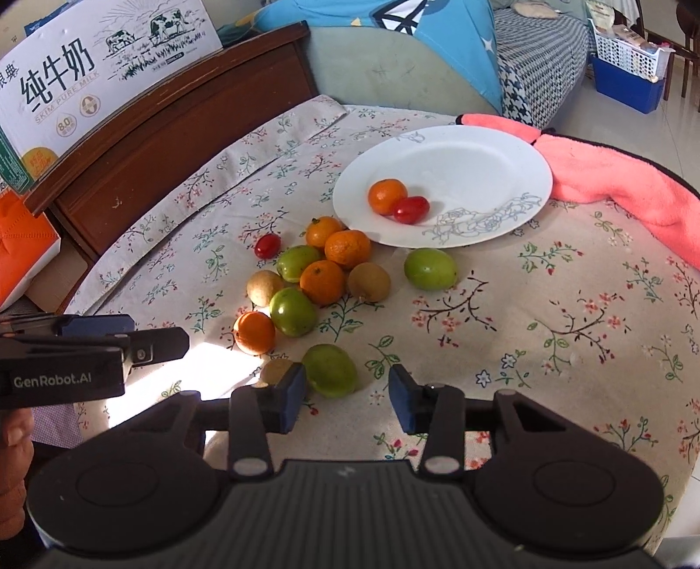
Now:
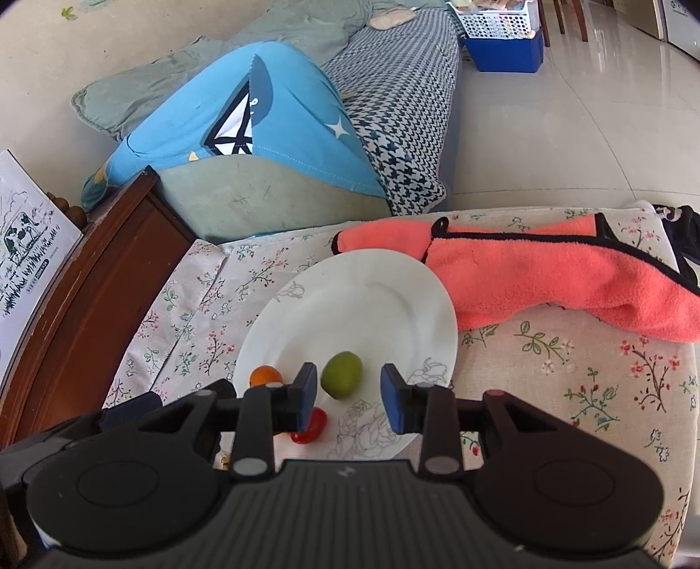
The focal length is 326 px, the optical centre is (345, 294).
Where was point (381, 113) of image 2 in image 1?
[515, 62]
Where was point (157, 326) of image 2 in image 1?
[263, 140]
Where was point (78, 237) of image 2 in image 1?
[218, 49]
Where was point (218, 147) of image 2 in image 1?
[384, 21]
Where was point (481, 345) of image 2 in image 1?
[563, 211]
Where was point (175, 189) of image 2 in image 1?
[321, 46]
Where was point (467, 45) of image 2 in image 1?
[594, 64]
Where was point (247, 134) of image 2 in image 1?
[415, 19]
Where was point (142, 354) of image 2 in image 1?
[238, 156]
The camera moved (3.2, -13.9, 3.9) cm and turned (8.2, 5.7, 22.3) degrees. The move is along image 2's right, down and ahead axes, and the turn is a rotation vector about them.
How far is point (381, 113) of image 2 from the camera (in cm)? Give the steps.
Same point in image 1: (515, 62)
Lens distortion: too large to triangulate
Depth ≈ 45.4 cm
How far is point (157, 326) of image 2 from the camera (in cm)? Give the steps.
Same point in image 1: (263, 140)
Lens distortion: too large to triangulate
Depth ≈ 39.7 cm
